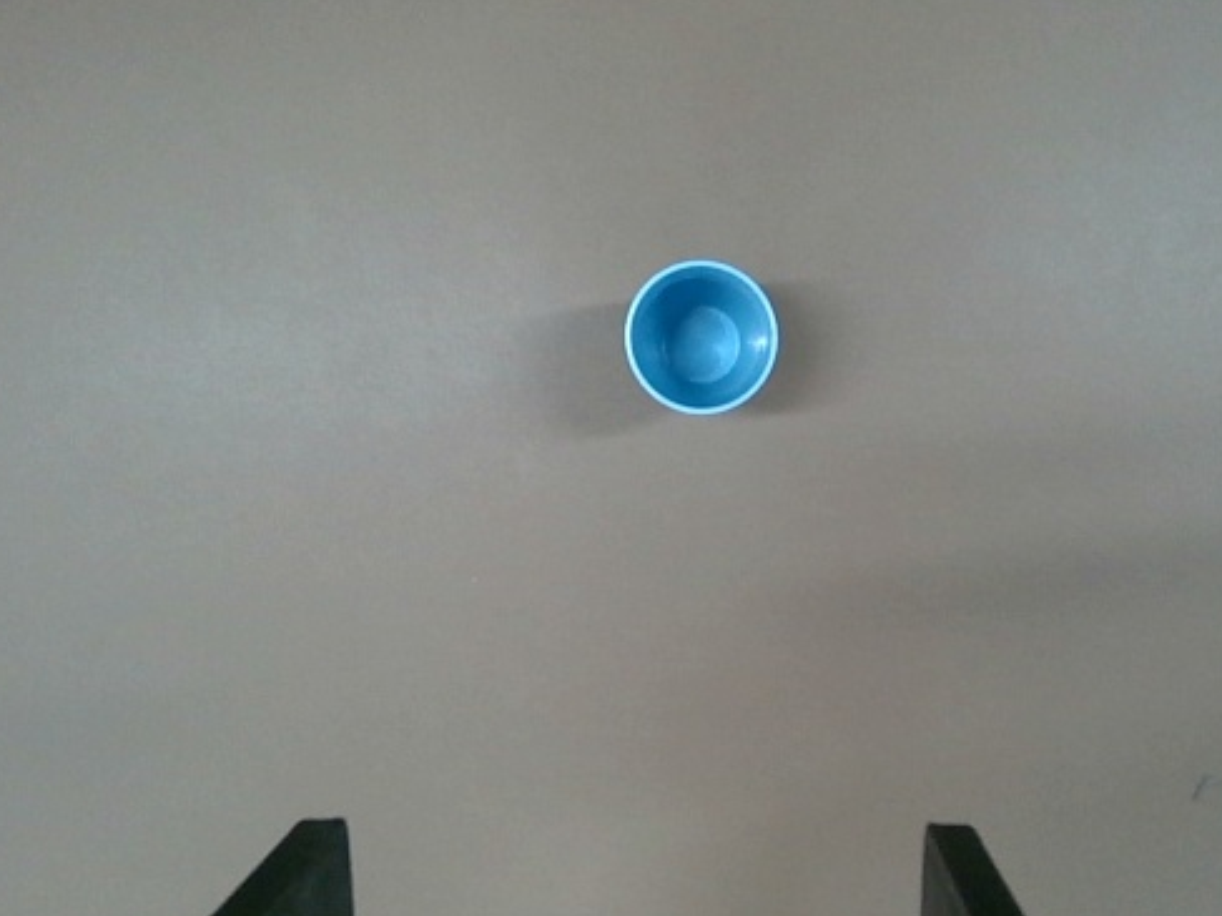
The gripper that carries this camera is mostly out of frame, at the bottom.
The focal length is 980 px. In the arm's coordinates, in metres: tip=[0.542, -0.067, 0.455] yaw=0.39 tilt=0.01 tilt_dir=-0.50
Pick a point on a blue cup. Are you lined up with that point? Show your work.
Blue cup: pixel (703, 327)
Going straight down, the gripper lands at: (677, 545)
Error right in the picture: about 0.019 m
Error up in the picture: about 0.132 m
Picture right, in the arm's axes = (cos(yaw), sin(yaw)) = (cos(0.39), sin(0.39)) = (0.925, 0.380)
Picture up, in the arm's axes = (-sin(yaw), cos(yaw)) = (-0.380, 0.925)
Move = error right * picture right + error up * picture up = 0.019 * (0.925, 0.380) + 0.132 * (-0.380, 0.925) = (-0.033, 0.129) m
Target = tip + move = (0.542, -0.067) + (-0.033, 0.129) = (0.509, 0.062) m
Length of the move = sqrt((-0.033)^2 + 0.129^2) = 0.133 m
Lined up (within 0.02 m)? 0.133 >= 0.02, so no
